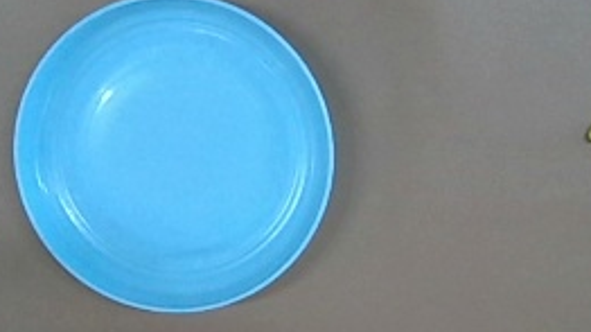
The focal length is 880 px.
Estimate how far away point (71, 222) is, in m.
0.557
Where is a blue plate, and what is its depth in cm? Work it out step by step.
Pixel: (172, 125)
Endpoints: (14, 152), (332, 152)
Span in pixels = 332 − 14 = 318 px
Physical span ≈ 19.7 cm
Distance = focal length × physical span ÷ span in pixels = 880 × 19.7 ÷ 318 = 54.5 cm
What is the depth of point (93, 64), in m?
0.544
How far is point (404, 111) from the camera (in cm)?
55.7
